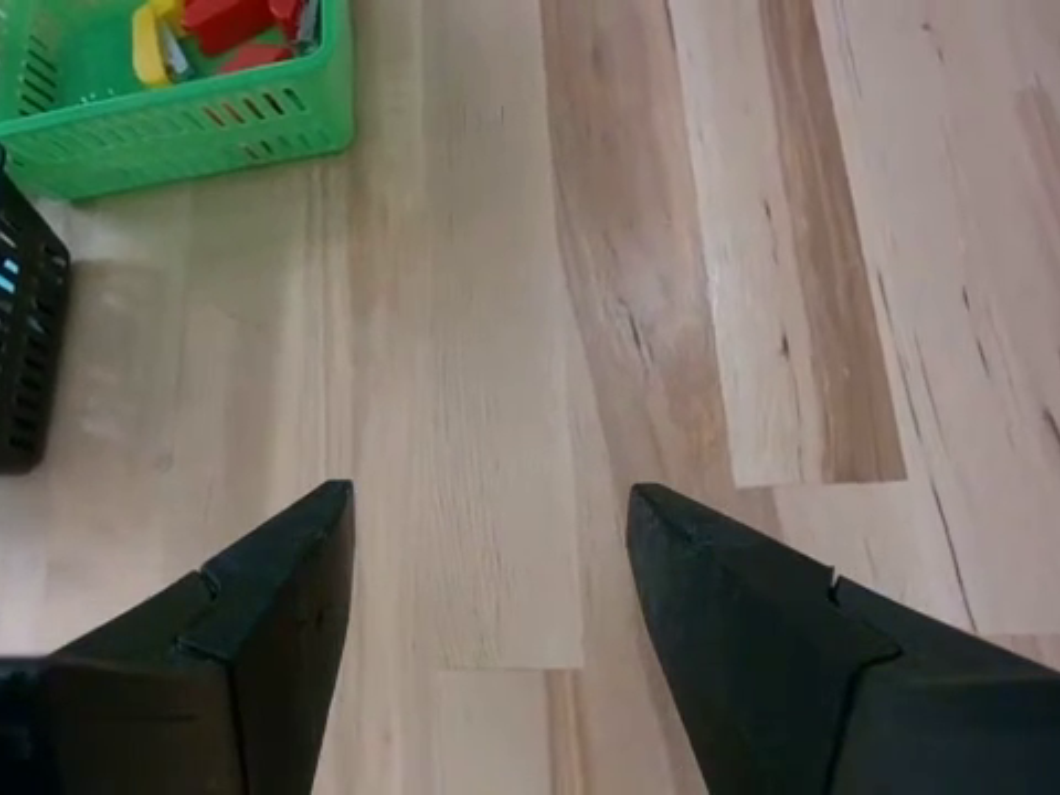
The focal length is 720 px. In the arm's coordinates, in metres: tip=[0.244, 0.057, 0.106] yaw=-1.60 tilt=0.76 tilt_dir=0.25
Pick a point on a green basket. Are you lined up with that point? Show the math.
Green basket: pixel (23, 80)
Where the gripper would land if it went straight down: (572, 605)
Error right in the image ≈ -0.198 m
Error up in the image ≈ 0.205 m
Image right, in the arm's axes = (cos(yaw), sin(yaw)) = (cos(-1.60), sin(-1.60)) = (-0.029, -1.000)
Image up, in the arm's axes = (-sin(yaw), cos(yaw)) = (1.000, -0.029)
Move = error right * image right + error up * image up = -0.198 * (-0.029, -1.000) + 0.205 * (1.000, -0.029) = (0.211, 0.192) m
Goal = tip + move = (0.244, 0.057) + (0.211, 0.192) = (0.455, 0.249) m
Length of the move = sqrt(0.211^2 + 0.192^2) = 0.285 m
Lined up (within 0.02 m)? 0.285 >= 0.02, so no
